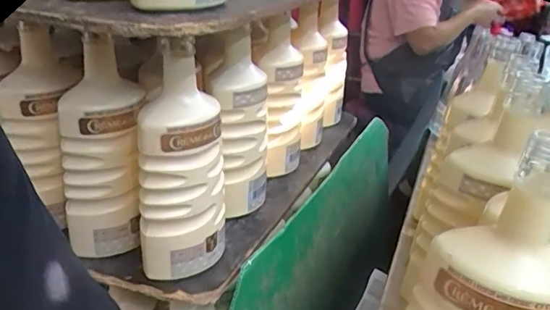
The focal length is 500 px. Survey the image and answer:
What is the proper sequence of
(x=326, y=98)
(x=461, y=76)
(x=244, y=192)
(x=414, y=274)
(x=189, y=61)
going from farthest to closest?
(x=326, y=98)
(x=461, y=76)
(x=244, y=192)
(x=414, y=274)
(x=189, y=61)

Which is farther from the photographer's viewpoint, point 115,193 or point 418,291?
point 115,193

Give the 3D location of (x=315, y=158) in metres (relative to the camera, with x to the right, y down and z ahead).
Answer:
(0.061, 0.005, 0.747)

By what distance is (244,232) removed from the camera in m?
0.60

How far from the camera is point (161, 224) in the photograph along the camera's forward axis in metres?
0.47

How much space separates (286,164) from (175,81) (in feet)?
0.92

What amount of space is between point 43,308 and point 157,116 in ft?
0.69

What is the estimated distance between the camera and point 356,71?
139.7 cm

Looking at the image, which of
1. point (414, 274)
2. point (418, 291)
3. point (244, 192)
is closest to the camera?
point (418, 291)

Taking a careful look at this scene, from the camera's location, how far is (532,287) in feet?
0.94

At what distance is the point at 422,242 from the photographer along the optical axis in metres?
0.50

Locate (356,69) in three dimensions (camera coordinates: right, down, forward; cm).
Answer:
(22.6, -23.6, 139.0)

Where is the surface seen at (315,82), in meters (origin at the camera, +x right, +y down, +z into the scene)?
(0.056, -0.101, 0.696)

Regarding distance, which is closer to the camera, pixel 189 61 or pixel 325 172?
pixel 189 61

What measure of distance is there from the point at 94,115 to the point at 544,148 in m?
0.37

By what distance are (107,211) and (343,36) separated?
0.42 meters

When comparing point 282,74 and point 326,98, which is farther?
point 326,98

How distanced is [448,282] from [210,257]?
0.867ft

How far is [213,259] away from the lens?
0.52 m

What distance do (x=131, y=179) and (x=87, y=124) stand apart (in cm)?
6.9

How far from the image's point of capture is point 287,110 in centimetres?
64.6

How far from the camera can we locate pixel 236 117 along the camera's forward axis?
1.795ft

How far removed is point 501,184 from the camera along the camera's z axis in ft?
1.32
